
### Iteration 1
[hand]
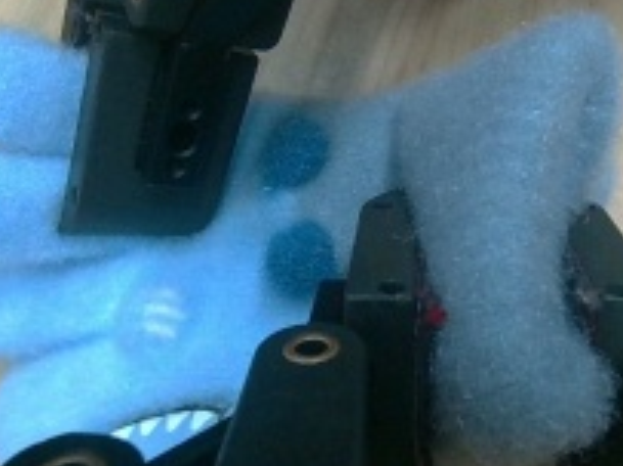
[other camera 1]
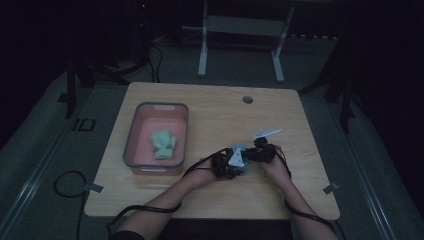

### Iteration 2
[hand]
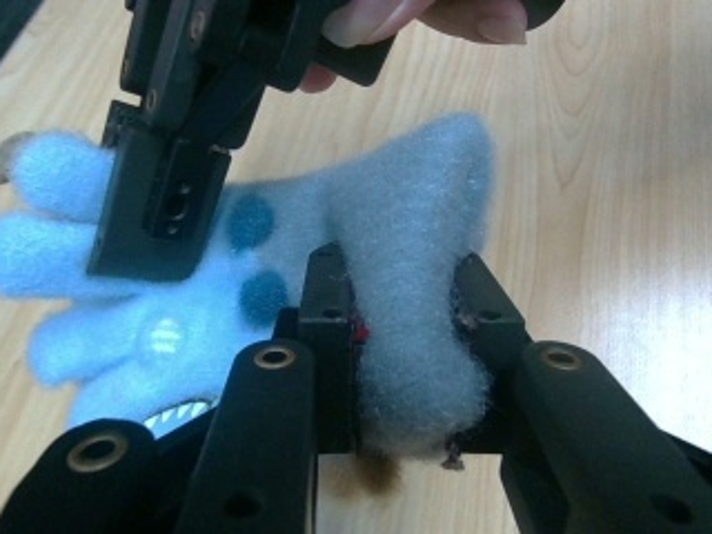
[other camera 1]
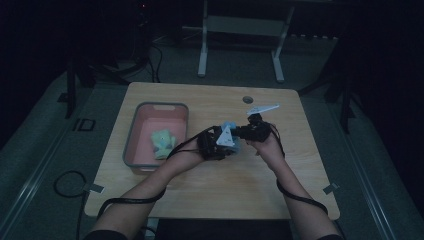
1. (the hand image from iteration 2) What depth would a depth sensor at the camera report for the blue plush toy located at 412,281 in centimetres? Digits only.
8.3
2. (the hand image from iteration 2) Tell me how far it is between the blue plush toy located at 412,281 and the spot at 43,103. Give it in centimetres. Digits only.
42.0
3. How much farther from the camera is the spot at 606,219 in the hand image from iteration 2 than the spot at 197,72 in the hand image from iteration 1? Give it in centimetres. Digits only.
12.9
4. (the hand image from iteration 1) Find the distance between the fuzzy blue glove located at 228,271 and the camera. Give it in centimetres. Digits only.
10.9
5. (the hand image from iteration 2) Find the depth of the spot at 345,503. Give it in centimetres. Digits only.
20.4
